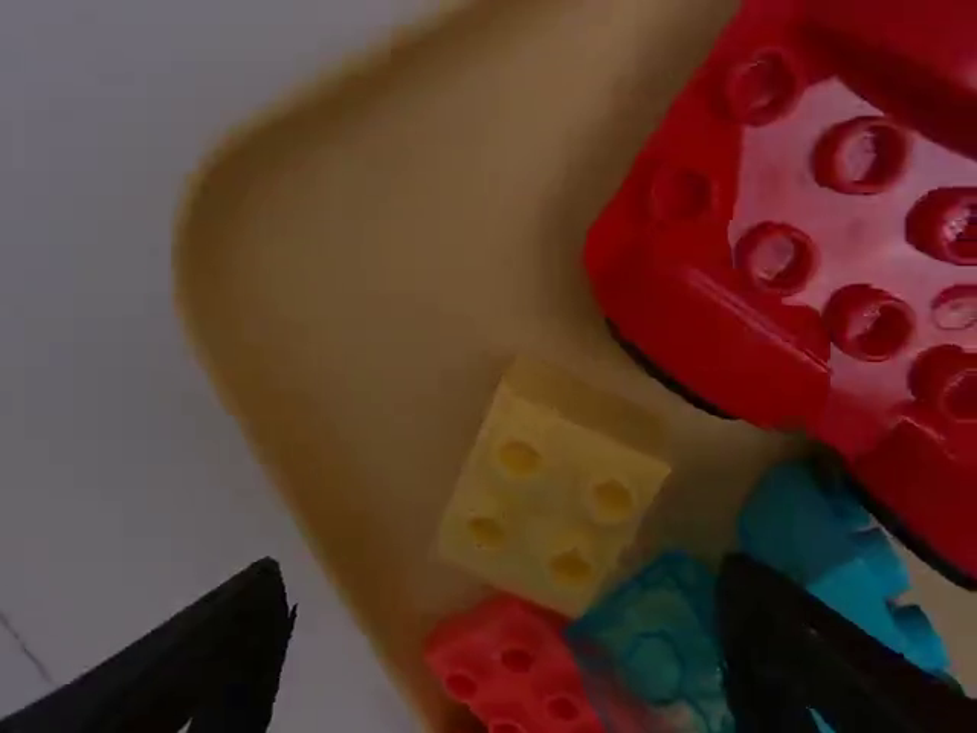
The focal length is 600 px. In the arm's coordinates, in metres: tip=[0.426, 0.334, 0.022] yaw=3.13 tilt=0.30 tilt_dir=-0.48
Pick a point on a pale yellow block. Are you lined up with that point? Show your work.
Pale yellow block: at (541, 489)
Spot straight below the gripper: (531, 523)
Error right in the picture: about 0.002 m
Error up in the picture: about 0.007 m
Picture right, in the arm's axes = (cos(yaw), sin(yaw)) = (cos(3.13), sin(3.13)) = (-1.000, 0.012)
Picture up, in the arm's axes = (-sin(yaw), cos(yaw)) = (-0.012, -1.000)
Move = error right * picture right + error up * picture up = 0.002 * (-1.000, 0.012) + 0.007 * (-0.012, -1.000) = (-0.002, -0.007) m
Goal = tip + move = (0.426, 0.334) + (-0.002, -0.007) = (0.424, 0.327) m
Distance to move = sqrt((-0.002)^2 + (-0.007)^2) = 0.007 m
Lined up (within 0.02 m)? 0.007 < 0.02, so yes
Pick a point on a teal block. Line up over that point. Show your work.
Teal block: at (655, 640)
Spot straight below the gripper: (531, 523)
Error right in the picture: about 0.024 m
Error up in the picture: about -0.029 m
Picture right, in the arm's axes = (cos(yaw), sin(yaw)) = (cos(3.13), sin(3.13)) = (-1.000, 0.012)
Picture up, in the arm's axes = (-sin(yaw), cos(yaw)) = (-0.012, -1.000)
Move = error right * picture right + error up * picture up = 0.024 * (-1.000, 0.012) + (-0.029) * (-0.012, -1.000) = (-0.024, 0.029) m
Goal = tip + move = (0.426, 0.334) + (-0.024, 0.029) = (0.402, 0.363) m
Distance to move = sqrt((-0.024)^2 + 0.029^2) = 0.038 m
Lined up already (within 0.02 m)? 0.038 >= 0.02, so no
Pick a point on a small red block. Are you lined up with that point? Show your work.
Small red block: at (510, 665)
Spot straight below the gripper: (531, 523)
Error right in the picture: about -0.007 m
Error up in the picture: about -0.042 m
Picture right, in the arm's axes = (cos(yaw), sin(yaw)) = (cos(3.13), sin(3.13)) = (-1.000, 0.012)
Picture up, in the arm's axes = (-sin(yaw), cos(yaw)) = (-0.012, -1.000)
Move = error right * picture right + error up * picture up = -0.007 * (-1.000, 0.012) + (-0.042) * (-0.012, -1.000) = (0.008, 0.042) m
Goal = tip + move = (0.426, 0.334) + (0.008, 0.042) = (0.434, 0.376) m
Distance to move = sqrt(0.008^2 + 0.042^2) = 0.043 m
Lined up (within 0.02 m)? 0.043 >= 0.02, so no
